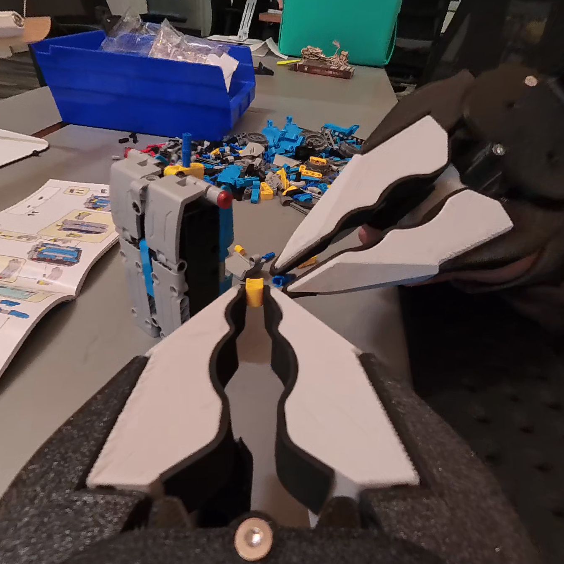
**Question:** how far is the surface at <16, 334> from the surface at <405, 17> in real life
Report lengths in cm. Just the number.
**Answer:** 357.9

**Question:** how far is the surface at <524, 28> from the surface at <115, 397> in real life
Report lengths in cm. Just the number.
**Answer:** 156.3

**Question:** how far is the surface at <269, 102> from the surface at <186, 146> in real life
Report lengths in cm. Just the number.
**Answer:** 69.1

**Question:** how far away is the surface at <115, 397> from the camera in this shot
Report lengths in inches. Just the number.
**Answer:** 3.0

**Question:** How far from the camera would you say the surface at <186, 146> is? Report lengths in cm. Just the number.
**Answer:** 18.0

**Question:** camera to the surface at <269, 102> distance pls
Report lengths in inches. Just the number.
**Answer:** 31.3

